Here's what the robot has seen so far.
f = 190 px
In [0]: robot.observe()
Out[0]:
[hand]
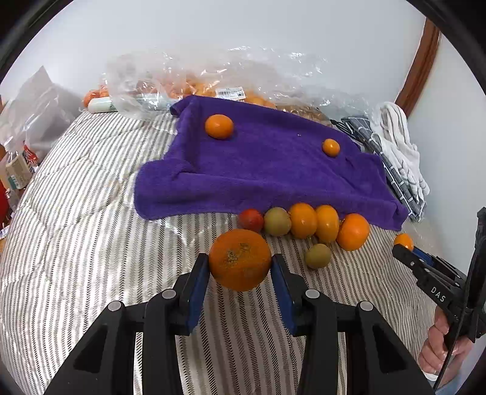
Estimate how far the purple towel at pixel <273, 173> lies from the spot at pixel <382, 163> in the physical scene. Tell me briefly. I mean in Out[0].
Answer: Close to 23.9cm.
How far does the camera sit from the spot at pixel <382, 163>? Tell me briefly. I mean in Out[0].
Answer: Somewhere near 27.4cm.
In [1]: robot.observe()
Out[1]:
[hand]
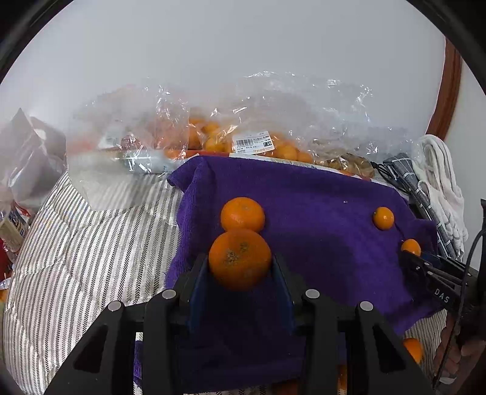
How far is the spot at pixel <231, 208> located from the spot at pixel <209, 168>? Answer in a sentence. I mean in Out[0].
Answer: The distance is about 6.3cm.
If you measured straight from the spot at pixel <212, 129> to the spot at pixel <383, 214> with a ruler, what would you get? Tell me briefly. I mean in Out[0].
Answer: Roughly 27.8cm in a straight line.
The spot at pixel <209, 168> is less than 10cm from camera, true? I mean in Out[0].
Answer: No.
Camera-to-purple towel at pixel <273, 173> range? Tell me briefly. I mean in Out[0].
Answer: 23.2cm from the camera.
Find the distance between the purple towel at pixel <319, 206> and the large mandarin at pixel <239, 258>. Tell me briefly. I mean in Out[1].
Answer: Estimated: 15.9cm.
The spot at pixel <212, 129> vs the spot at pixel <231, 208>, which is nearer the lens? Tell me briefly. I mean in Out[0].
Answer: The spot at pixel <231, 208>, I think.
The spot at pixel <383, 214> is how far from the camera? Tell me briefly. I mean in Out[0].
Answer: 22.2cm or so.
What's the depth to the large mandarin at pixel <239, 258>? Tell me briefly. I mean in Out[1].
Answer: Looks like 10.3cm.
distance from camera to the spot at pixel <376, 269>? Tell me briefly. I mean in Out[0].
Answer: Roughly 18.4cm.
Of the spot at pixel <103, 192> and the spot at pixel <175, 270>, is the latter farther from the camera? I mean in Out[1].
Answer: No.
